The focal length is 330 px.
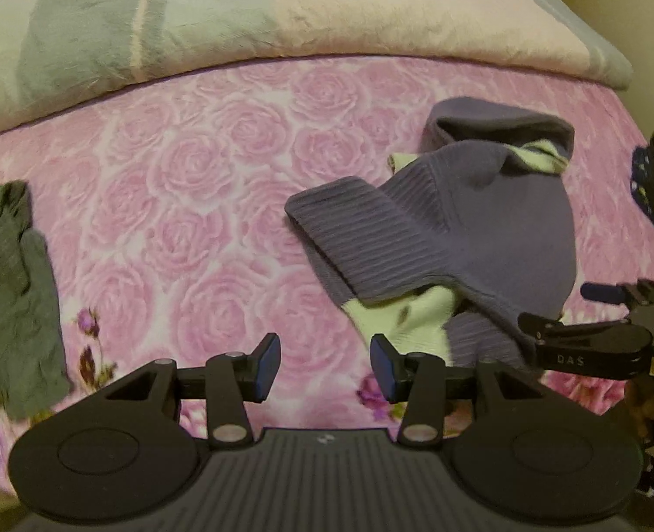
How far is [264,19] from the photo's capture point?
1.510 feet

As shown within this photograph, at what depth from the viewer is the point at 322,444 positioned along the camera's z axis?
0.059 m

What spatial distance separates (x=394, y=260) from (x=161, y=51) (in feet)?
1.782

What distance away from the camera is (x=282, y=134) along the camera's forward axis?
1.542ft

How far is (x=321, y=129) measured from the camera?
18.88 inches

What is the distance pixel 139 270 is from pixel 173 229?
7.2 cm

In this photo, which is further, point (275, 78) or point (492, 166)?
point (275, 78)

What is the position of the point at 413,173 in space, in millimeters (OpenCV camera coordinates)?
(114, -121, 408)

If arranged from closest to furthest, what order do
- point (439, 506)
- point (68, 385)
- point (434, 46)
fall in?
1. point (439, 506)
2. point (68, 385)
3. point (434, 46)

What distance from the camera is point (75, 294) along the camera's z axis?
0.363m

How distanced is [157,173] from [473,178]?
1.493 ft

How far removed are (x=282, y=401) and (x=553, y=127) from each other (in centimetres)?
57.2

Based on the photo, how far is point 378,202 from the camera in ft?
1.229

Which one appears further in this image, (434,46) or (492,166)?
(434,46)

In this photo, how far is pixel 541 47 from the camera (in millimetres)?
534

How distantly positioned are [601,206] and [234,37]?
0.770m

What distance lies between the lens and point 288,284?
389mm

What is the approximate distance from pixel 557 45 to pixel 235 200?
874mm

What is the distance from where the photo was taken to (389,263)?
0.352 meters

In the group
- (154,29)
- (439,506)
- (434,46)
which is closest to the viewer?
(439,506)

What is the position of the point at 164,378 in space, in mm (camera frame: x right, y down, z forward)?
(-47, 33, 83)

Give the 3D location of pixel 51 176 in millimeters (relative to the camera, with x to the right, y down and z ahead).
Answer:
(-510, -163, 424)

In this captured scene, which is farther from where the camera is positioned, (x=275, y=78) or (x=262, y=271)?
(x=275, y=78)
